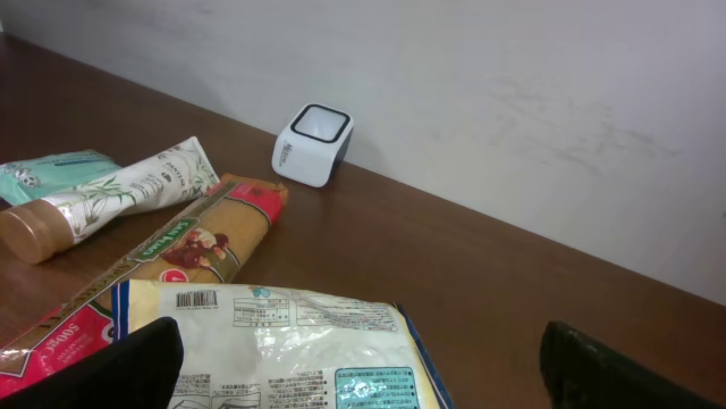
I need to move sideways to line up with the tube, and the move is 0.25 m to the left.
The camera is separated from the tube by 0.29 m.
